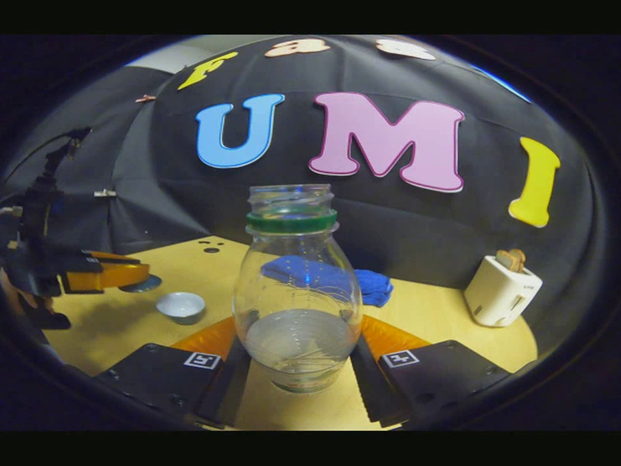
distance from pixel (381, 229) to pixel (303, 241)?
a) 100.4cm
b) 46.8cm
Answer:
b)
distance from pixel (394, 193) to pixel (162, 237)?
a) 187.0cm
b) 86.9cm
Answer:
b)
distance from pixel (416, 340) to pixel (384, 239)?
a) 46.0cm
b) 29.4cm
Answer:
a)
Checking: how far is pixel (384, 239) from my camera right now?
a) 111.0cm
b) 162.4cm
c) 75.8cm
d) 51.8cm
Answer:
d)
